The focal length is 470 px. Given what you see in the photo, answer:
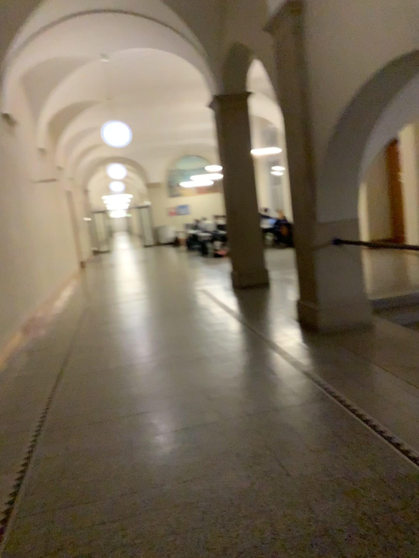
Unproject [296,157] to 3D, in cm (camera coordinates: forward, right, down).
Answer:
(495, 93, -123)

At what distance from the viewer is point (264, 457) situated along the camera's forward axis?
8.66 feet

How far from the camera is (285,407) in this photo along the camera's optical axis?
3.26 metres

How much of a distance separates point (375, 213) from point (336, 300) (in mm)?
992

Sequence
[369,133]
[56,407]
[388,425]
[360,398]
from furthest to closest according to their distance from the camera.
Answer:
[369,133] > [56,407] > [360,398] > [388,425]

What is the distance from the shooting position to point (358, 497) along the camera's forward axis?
2.20 m

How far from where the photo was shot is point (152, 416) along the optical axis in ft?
11.1

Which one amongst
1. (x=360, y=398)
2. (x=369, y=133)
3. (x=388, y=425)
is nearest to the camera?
(x=388, y=425)

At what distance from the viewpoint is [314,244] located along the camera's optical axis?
4840 millimetres

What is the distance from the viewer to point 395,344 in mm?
4289

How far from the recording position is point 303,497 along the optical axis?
225cm

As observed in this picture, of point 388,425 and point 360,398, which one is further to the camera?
point 360,398

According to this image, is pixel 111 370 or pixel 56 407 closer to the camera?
pixel 56 407

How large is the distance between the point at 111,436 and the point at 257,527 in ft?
4.46

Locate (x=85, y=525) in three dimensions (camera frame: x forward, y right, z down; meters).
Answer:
(2.23, -0.59, 1.20)

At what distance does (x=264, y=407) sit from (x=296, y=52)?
3.55 m

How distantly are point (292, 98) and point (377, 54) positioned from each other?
1.43 metres

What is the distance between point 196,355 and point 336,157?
93.3 inches

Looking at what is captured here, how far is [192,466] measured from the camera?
2.64m

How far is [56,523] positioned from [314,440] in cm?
146

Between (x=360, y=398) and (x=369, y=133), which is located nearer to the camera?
(x=360, y=398)

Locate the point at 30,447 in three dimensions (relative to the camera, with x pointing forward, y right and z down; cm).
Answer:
(310, -118, 115)

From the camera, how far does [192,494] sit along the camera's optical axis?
7.79 feet
